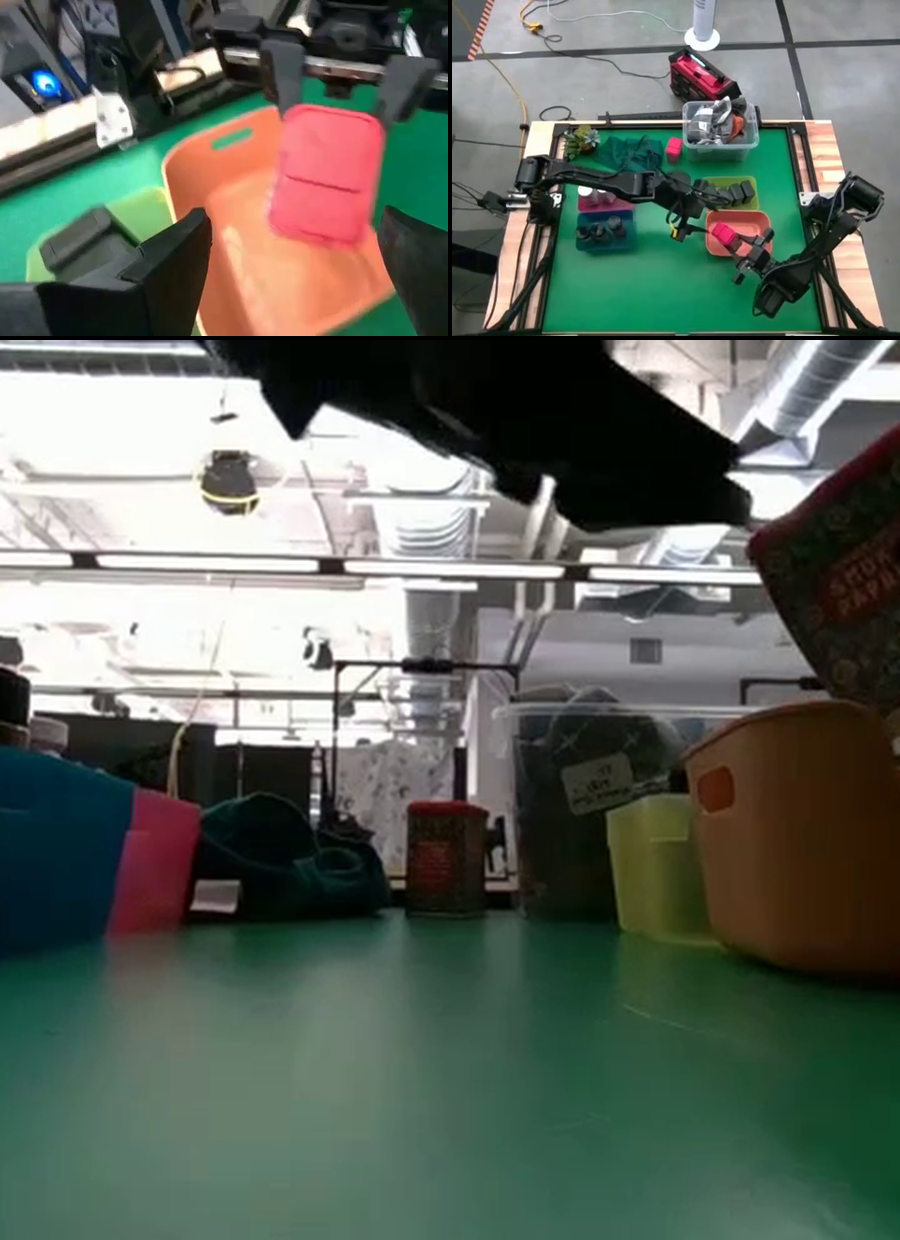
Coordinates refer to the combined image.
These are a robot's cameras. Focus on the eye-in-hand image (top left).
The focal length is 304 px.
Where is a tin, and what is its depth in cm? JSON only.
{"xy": [328, 174], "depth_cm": 13.3}
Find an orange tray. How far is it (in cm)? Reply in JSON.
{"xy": [209, 179], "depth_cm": 33.0}
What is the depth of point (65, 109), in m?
0.55
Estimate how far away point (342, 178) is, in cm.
13.2
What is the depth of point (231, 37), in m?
0.20
